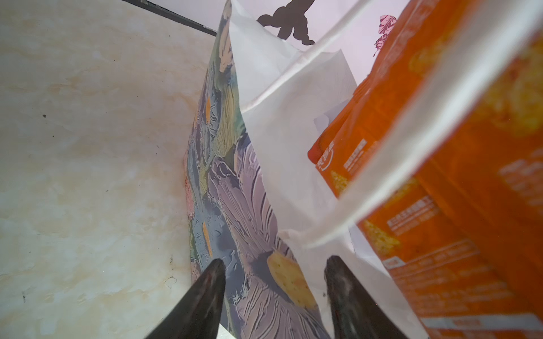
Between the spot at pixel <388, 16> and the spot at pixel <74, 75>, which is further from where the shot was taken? the spot at pixel <388, 16>
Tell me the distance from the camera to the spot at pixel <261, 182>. 10.2 cm
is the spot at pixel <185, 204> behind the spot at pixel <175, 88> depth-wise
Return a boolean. false
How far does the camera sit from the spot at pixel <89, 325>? 22.1 cm
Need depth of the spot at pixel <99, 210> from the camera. 25.6 cm
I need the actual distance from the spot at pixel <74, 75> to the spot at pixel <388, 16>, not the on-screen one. 72.5 cm
